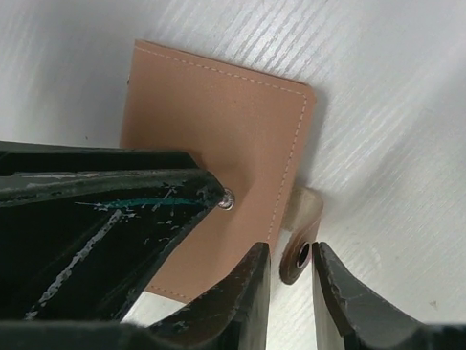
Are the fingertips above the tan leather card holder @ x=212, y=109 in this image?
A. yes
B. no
B. no
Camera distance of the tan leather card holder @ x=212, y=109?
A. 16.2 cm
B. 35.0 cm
A. 16.2 cm
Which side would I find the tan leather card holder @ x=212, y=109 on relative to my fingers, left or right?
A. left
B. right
A. left
